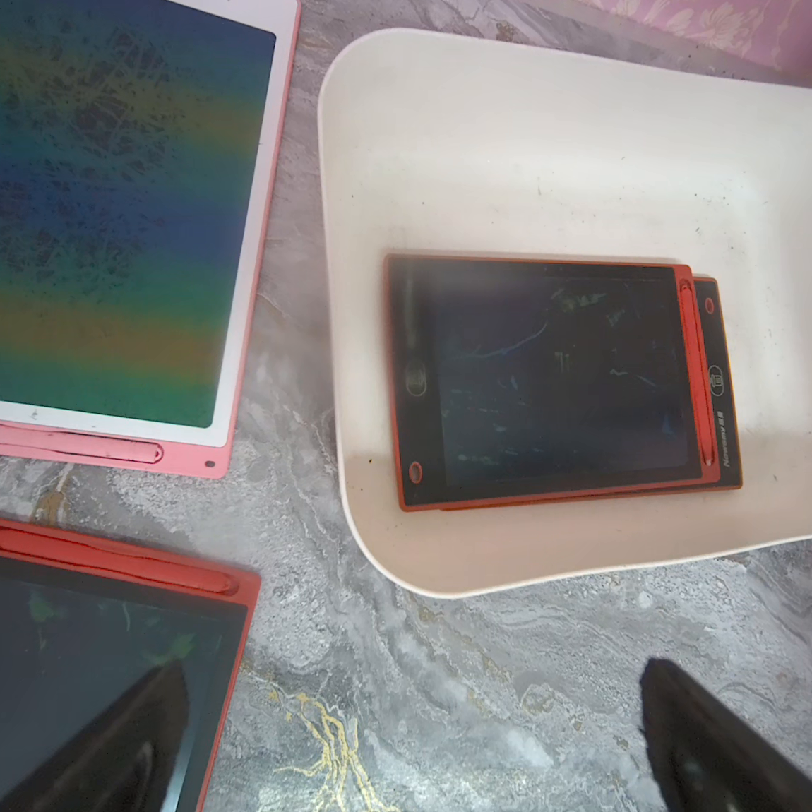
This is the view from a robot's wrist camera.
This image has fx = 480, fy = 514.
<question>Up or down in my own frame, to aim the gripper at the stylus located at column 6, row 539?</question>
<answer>down</answer>
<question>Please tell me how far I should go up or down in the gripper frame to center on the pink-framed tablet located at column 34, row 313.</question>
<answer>2.3 cm up</answer>
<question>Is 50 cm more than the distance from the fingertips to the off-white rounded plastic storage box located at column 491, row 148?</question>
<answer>yes</answer>
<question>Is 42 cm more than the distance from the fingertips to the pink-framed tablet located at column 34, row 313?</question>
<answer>yes</answer>
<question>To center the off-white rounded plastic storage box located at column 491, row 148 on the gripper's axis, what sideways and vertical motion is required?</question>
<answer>5.1 cm to the right / 9.4 cm up</answer>
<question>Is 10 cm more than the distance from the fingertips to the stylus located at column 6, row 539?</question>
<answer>no</answer>
